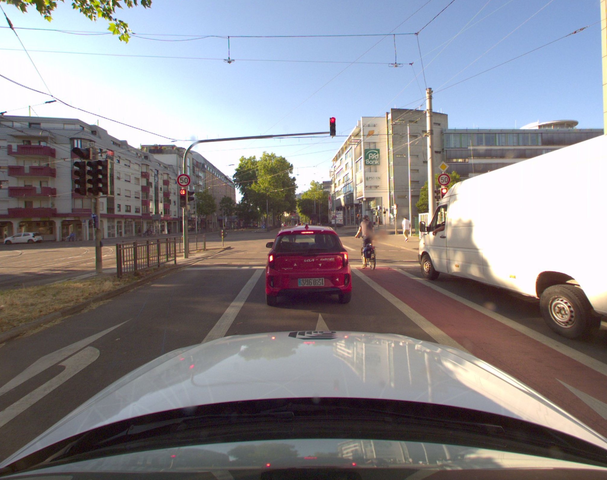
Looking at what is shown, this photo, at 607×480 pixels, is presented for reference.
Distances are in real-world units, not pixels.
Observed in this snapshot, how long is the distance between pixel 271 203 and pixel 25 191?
38280 mm

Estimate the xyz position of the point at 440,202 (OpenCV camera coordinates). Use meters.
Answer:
(3.46, -0.93, 7.15)

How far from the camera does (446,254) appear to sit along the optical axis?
6.80 meters

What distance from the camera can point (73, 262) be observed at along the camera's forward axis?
47.6ft

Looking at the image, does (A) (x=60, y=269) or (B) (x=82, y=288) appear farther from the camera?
(A) (x=60, y=269)

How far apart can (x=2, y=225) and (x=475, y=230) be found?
68417 millimetres

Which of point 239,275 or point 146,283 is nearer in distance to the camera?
point 146,283

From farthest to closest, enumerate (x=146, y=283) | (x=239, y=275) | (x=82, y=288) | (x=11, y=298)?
(x=239, y=275) > (x=146, y=283) > (x=82, y=288) > (x=11, y=298)

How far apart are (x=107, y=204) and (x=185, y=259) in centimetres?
4426

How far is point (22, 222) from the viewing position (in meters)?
40.9

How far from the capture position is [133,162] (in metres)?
55.2

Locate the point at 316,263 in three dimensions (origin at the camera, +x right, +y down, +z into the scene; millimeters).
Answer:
(244, 401, 5238)

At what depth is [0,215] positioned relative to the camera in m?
39.8

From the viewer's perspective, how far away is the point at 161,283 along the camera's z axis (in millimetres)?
7834

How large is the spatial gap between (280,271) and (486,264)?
382 centimetres

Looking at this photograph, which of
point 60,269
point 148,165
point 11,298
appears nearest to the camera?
point 11,298

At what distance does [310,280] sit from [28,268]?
45.4 ft

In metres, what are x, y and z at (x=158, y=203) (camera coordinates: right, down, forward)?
(-32.90, -8.44, 66.46)

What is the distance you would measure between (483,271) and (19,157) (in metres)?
55.7

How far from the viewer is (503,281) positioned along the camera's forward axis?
16.3 ft

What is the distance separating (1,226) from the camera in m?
43.6

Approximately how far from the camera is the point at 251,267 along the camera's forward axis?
407 inches

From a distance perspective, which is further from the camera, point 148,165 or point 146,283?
point 148,165
